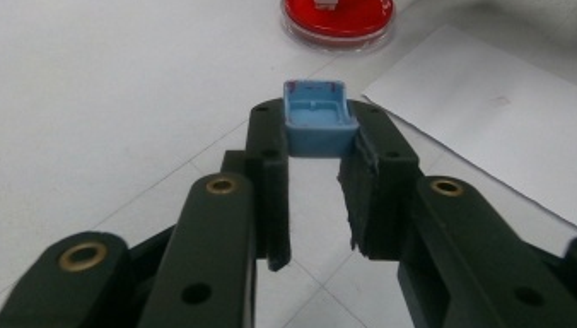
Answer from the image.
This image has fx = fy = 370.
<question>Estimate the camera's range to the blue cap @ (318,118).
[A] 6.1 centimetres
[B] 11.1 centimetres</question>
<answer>B</answer>
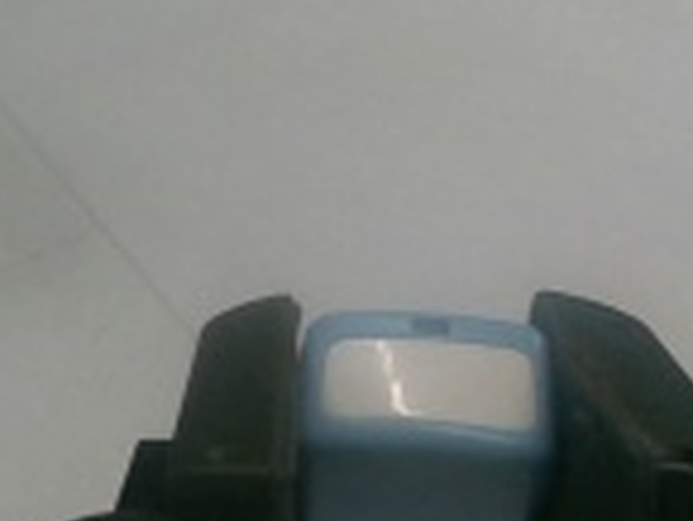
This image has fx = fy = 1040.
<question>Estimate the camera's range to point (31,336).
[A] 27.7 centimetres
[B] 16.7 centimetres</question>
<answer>A</answer>
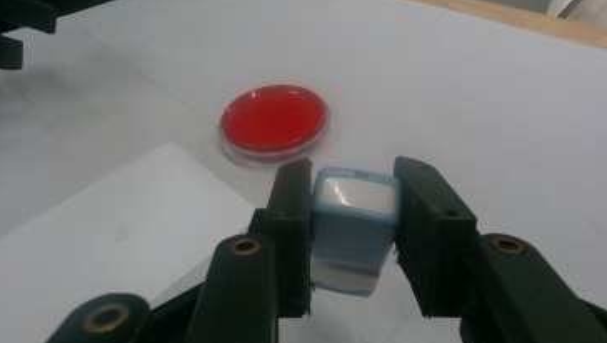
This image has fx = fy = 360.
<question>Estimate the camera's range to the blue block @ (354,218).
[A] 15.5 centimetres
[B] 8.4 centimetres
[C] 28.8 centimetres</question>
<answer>B</answer>
